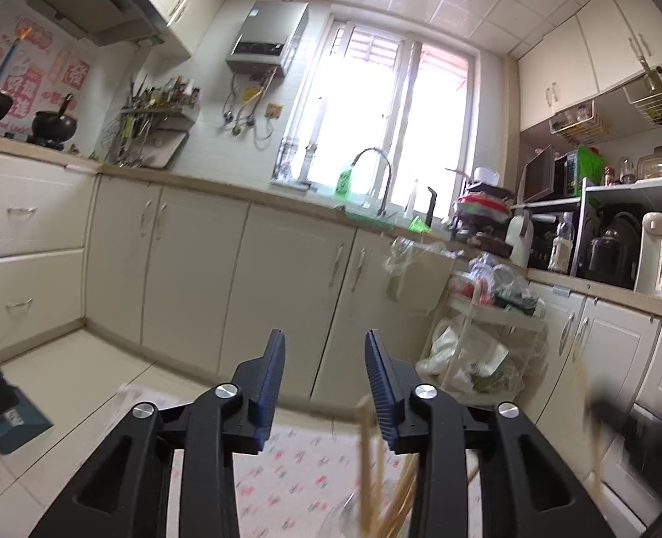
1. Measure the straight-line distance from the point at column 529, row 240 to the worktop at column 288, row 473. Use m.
1.311
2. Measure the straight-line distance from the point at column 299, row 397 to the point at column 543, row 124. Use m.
1.899
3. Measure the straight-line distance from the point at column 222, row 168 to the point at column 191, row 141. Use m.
0.278
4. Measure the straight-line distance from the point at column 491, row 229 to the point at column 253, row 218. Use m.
0.973
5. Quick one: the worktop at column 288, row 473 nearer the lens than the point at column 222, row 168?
Yes.
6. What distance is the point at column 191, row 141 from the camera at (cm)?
138.4
